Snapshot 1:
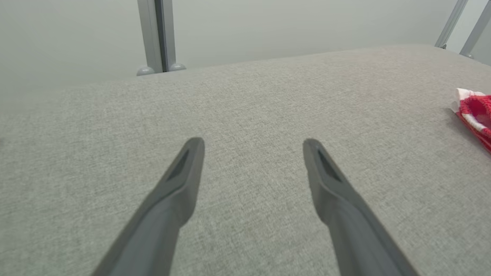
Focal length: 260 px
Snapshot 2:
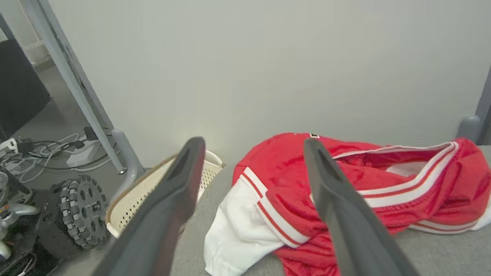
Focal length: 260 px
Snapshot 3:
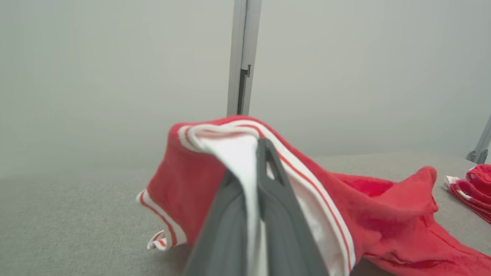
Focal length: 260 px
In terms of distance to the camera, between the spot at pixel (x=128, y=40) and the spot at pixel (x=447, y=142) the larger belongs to the spot at pixel (x=447, y=142).
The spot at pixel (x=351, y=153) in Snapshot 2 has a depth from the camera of 30.7 cm.
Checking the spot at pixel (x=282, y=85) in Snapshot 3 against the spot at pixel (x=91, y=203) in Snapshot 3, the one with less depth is the spot at pixel (x=91, y=203) in Snapshot 3.
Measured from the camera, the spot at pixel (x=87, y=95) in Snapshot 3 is 64.9 cm away.
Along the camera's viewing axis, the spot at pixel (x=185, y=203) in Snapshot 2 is 8.0 cm out.
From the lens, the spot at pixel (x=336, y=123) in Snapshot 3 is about 82.9 cm away.
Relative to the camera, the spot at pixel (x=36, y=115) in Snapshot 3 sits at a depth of 64.5 cm.
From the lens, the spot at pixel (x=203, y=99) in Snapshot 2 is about 71.3 cm away.
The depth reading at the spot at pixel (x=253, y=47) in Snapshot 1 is 64.5 cm.
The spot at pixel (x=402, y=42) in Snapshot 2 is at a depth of 49.6 cm.
